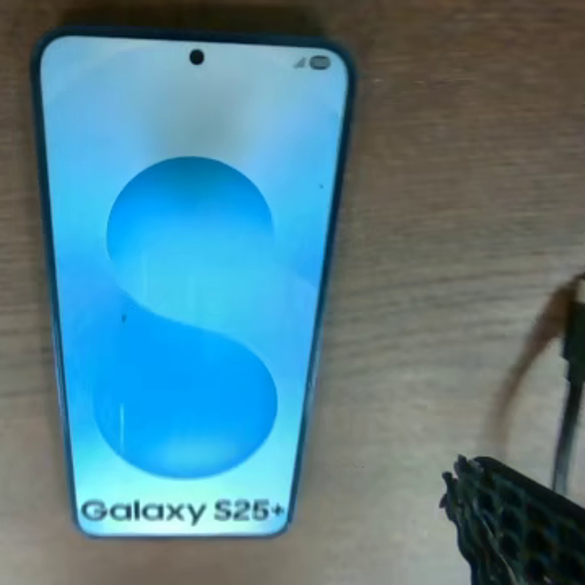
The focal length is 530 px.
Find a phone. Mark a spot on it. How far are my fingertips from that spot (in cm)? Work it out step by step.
Where the fingertips would meet: pixel (215, 480), depth: about 9.5 cm
Phone: pixel (192, 122), depth: about 12.5 cm
Forward = object depth - fingertip depth = 12.5 - 9.5 = 3.0 cm
Right of the fingertips: about -0.6 cm
Down from the fingertips: about -7.4 cm
Total distance = sqrt(forward^2 + right^2 + down^2) = sqrt(3.0^2 + (-0.6)^2 + (-7.4)^2) = 8.0 cm
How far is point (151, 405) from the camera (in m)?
0.158
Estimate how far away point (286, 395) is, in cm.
16.0
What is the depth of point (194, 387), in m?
0.157
